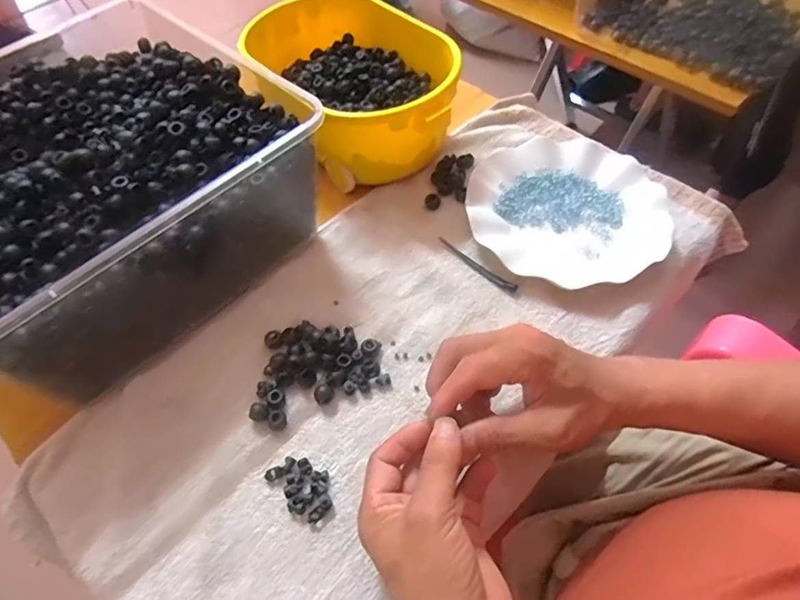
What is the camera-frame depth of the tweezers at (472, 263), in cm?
48.6
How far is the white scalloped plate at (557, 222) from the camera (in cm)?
51.1
